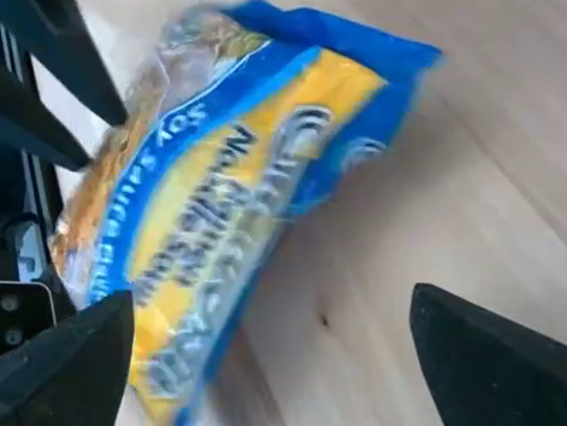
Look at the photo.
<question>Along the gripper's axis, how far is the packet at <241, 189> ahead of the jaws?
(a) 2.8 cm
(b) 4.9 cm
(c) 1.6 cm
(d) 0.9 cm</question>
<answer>a</answer>
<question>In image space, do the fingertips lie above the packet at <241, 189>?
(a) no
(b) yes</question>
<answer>a</answer>
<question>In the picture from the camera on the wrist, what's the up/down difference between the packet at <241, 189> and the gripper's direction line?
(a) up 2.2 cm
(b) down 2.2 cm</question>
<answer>a</answer>
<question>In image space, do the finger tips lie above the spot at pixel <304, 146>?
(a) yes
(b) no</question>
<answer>b</answer>
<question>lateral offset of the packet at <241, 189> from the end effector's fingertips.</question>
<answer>Left 0.6 cm</answer>
